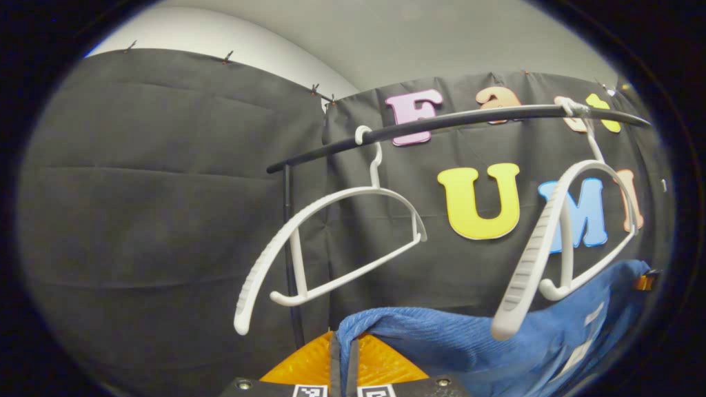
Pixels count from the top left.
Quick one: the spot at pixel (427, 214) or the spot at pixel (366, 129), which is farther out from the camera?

spot at pixel (427, 214)

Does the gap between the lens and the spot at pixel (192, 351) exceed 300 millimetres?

yes

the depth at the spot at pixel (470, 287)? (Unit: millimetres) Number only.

632

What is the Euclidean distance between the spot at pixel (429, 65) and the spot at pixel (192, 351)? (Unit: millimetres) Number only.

3239

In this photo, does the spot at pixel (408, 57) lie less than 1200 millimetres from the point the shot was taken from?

no

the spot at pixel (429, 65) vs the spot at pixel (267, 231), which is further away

spot at pixel (429, 65)

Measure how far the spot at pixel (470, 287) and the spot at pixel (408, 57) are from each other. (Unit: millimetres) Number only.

2614

